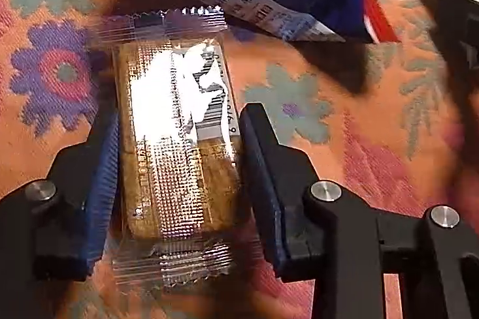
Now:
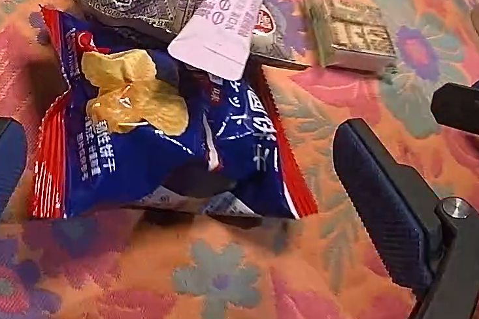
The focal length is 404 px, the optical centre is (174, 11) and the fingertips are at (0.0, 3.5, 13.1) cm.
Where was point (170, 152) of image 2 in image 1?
out of view
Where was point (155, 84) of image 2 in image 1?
out of view
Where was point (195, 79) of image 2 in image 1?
out of view
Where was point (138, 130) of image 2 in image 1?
out of view
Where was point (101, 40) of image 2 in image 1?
out of view
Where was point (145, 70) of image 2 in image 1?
out of view
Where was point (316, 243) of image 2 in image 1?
[395, 97]
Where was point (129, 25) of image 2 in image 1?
out of view
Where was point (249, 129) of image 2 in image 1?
out of view
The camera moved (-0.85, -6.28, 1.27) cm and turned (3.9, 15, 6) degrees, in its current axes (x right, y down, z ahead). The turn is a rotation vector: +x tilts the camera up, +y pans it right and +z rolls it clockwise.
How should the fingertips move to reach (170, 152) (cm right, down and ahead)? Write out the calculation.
In image 1: out of view, so can't triangulate
Depth by eye: about 12.1 cm
Right of the camera: about -0.1 cm
Down from the camera: about 4.4 cm
Offset = (right, down, depth) - fingertips = (-0.1, 4.4, 12.1) - (0.0, 3.5, 13.1) = (-0.1, 0.9, -1.0) cm
Between the fingers? yes
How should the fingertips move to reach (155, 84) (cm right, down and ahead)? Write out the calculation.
In image 1: out of view, so can't triangulate
Depth by eye: about 13.9 cm
Right of the camera = (x - centre x) * depth / focal length = (155 - 174) * 13.9 / 404 = -0.7 cm
Down from the camera = (y - centre y) * depth / focal length = (84 - 11) * 13.9 / 404 = 2.5 cm
Offset = (right, down, depth) - fingertips = (-0.7, 2.5, 13.9) - (0.0, 3.5, 13.1) = (-0.7, -1.0, 0.8) cm
Between the fingers? maybe
